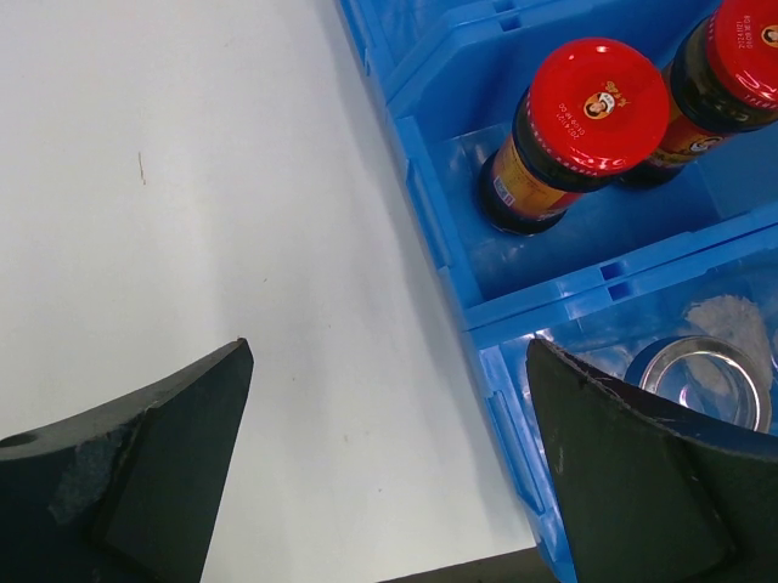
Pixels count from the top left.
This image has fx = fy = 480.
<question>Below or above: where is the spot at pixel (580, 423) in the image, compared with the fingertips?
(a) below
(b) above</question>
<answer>(a)</answer>
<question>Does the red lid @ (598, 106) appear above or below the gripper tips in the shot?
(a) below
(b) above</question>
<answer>(b)</answer>
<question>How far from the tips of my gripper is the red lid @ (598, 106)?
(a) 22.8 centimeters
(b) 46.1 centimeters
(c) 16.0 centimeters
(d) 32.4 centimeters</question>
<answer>(c)</answer>
